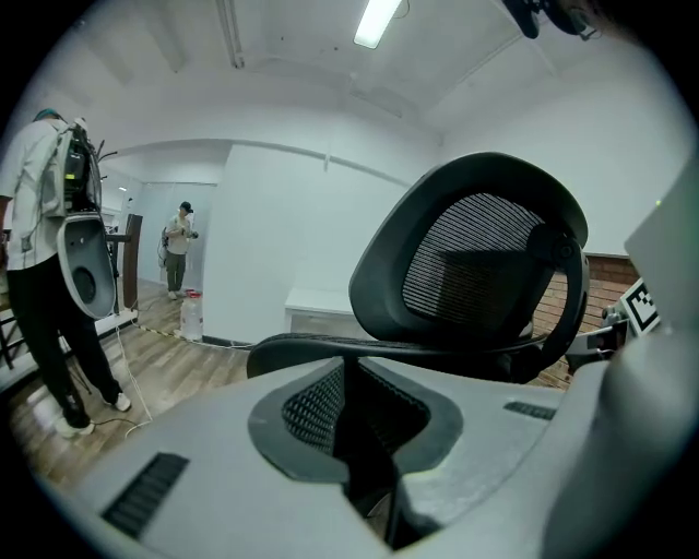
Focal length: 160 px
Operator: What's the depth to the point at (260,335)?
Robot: 158.8 cm
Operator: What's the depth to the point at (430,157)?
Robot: 182.2 cm
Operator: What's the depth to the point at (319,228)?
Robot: 162.0 cm
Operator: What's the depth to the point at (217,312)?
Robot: 143.5 cm
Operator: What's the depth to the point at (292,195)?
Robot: 150.1 cm
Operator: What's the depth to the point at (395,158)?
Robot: 169.8 cm
